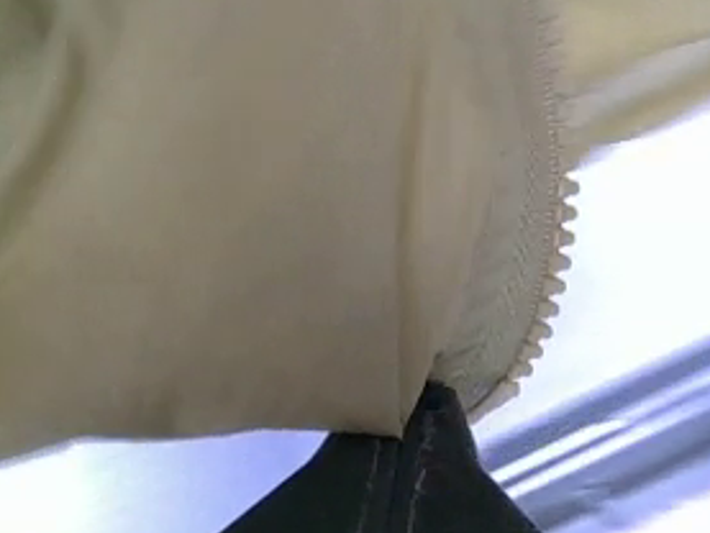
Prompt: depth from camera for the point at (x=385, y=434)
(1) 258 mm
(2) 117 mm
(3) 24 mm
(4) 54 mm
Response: (2) 117 mm

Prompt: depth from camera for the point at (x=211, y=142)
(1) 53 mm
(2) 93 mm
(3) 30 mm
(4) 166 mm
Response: (4) 166 mm

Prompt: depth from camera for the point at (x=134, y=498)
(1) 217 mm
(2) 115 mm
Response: (1) 217 mm

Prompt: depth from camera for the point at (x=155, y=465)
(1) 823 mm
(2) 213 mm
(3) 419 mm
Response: (2) 213 mm

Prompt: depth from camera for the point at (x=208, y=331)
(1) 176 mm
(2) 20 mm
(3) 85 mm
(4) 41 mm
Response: (1) 176 mm

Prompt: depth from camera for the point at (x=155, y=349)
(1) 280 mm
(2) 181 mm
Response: (2) 181 mm

